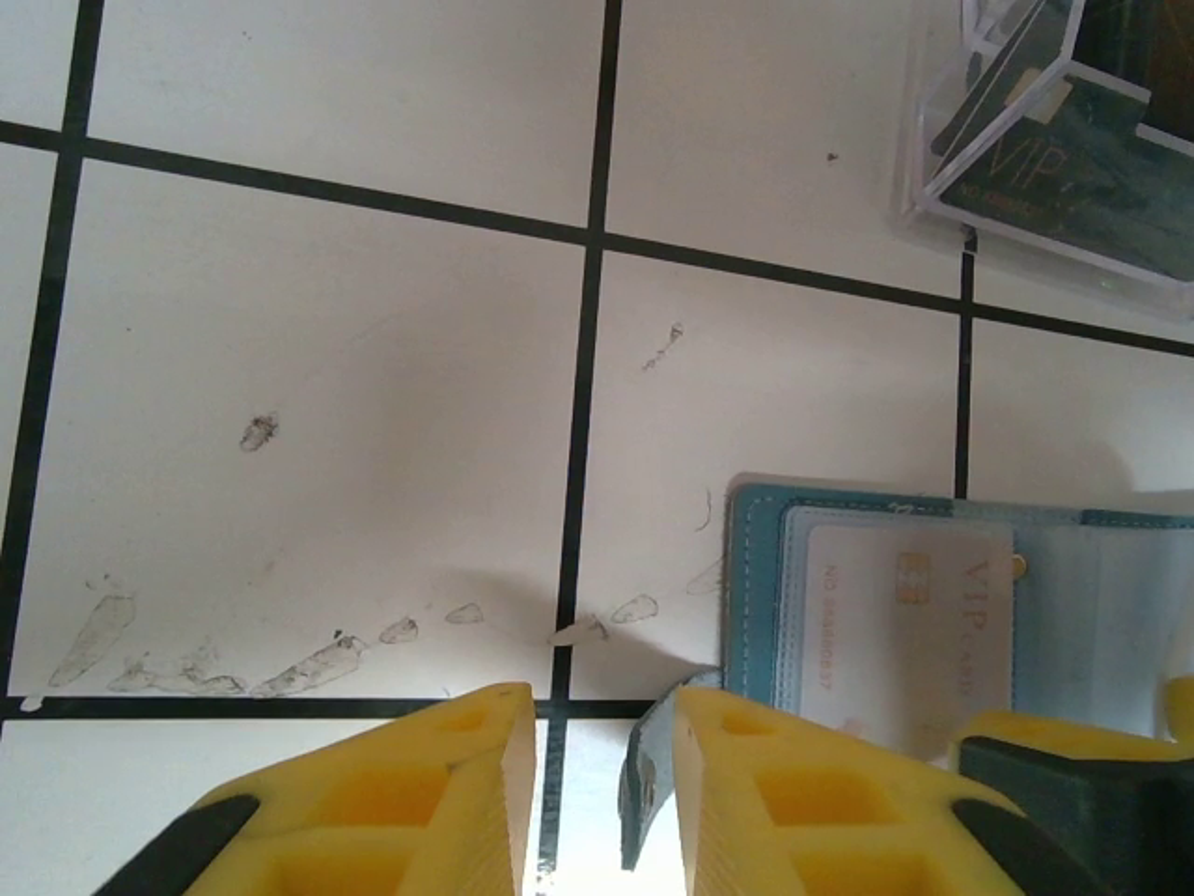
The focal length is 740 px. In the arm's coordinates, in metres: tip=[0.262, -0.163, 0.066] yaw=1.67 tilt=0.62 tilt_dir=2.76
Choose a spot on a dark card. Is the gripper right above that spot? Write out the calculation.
Dark card: at (1045, 178)
Going straight down, the gripper lands at: (510, 644)
Gap right in the picture ~ 0.120 m
Gap up in the picture ~ 0.104 m
Picture right, in the arm's axes = (cos(yaw), sin(yaw)) = (cos(1.67), sin(1.67)) = (-0.099, 0.995)
Picture up, in the arm's axes = (-sin(yaw), cos(yaw)) = (-0.995, -0.099)
Move = gap right * picture right + gap up * picture up = 0.120 * (-0.099, 0.995) + 0.104 * (-0.995, -0.099) = (-0.115, 0.109) m
Goal = tip + move = (0.262, -0.163) + (-0.115, 0.109) = (0.147, -0.054) m
Distance to move = sqrt((-0.115)**2 + 0.109**2) = 0.158 m
Lined up (within 0.02 m)? 0.158 >= 0.02, so no
